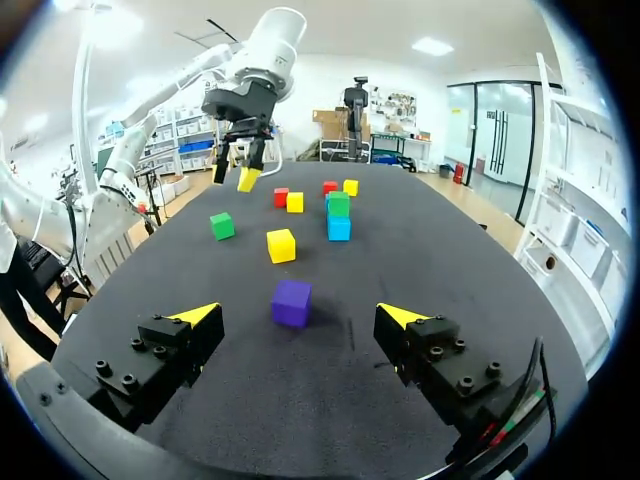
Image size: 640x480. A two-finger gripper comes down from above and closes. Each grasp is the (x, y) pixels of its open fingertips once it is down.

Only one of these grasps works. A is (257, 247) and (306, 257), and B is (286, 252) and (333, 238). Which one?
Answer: A

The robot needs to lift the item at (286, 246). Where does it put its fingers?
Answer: [[261, 254], [300, 248]]

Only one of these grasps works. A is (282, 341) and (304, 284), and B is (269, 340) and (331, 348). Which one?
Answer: A

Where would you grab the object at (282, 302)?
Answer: [[267, 305], [320, 314]]

